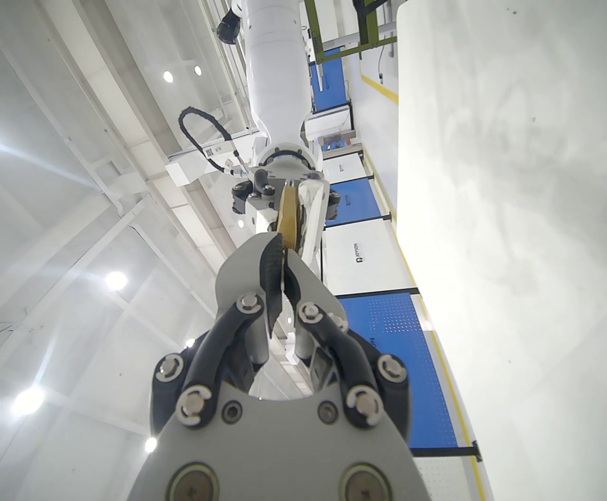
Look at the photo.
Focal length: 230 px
Input: Give me the range from the camera to the surface at (330, 133). Round it.
Output: Around 5.5 m.
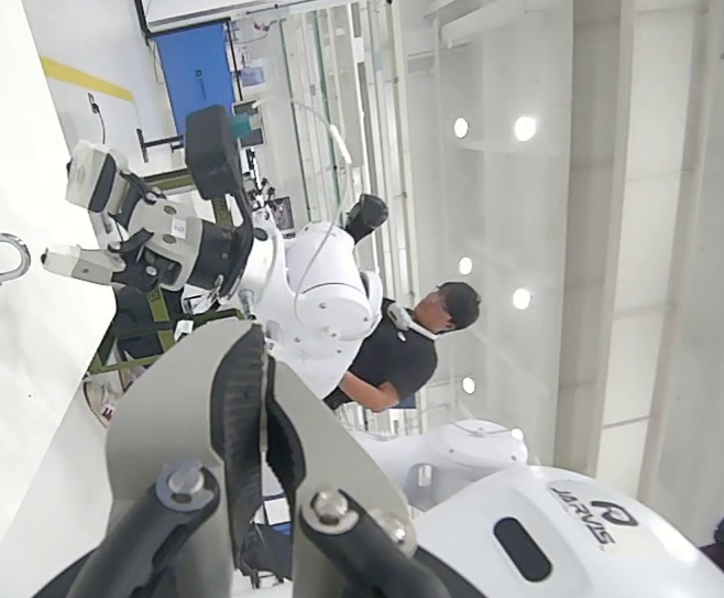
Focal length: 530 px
Input: Give me the range from the camera to the surface at (596, 174). Round it.
Output: Around 4.1 m.
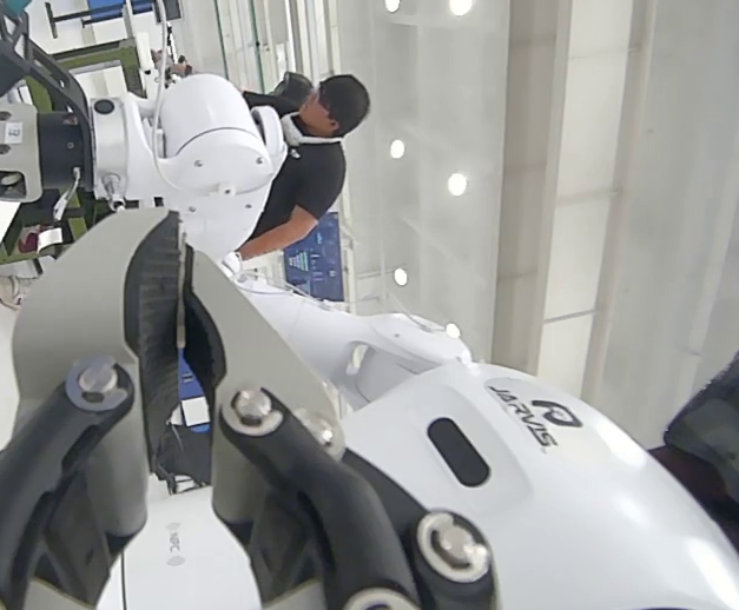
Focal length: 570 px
Input: Give me the range from the camera to the surface at (235, 45). Round it.
Output: Around 5.5 m.
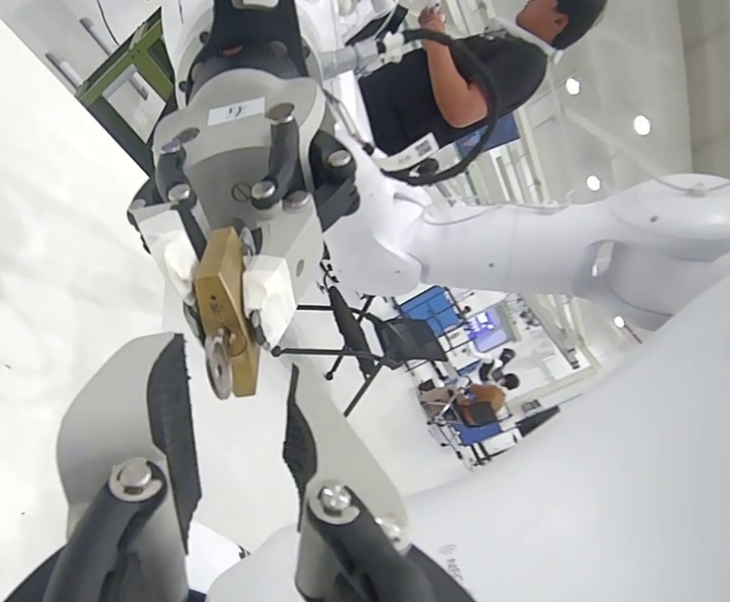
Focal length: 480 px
Input: Give me the range from the camera to the surface at (58, 380). Round it.
Output: Around 0.3 m.
